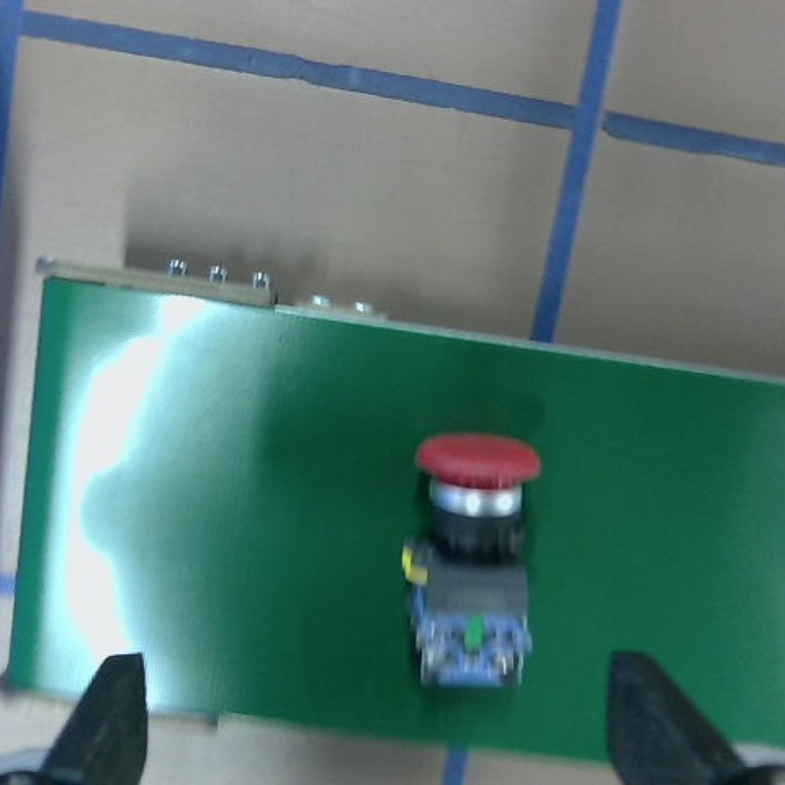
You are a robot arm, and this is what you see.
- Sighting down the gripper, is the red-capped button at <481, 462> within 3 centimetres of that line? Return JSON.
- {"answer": false}
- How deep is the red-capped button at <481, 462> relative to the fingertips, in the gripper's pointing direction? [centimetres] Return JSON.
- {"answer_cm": 9.5}
